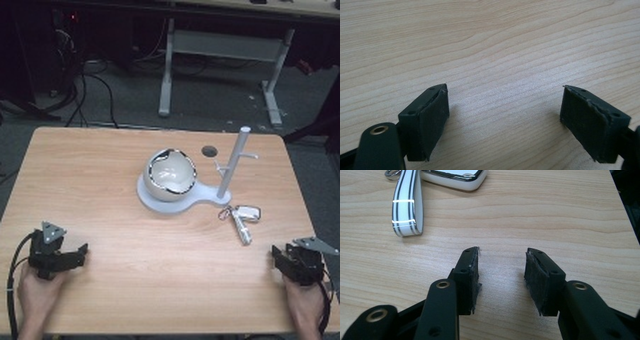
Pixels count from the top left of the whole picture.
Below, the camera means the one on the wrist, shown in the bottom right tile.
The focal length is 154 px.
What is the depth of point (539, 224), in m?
0.136
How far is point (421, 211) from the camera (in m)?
0.136
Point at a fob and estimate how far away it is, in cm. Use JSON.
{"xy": [455, 178], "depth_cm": 14.5}
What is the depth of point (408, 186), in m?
0.126
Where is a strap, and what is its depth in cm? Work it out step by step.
Pixel: (406, 203)
Edges: (392, 203), (422, 203)
Apparent size = 422 - 392 = 30 px
Real size ≈ 2.4 cm
Depth = focal length × real size / apparent size = 154 × 2.4 / 30 = 12.3 cm
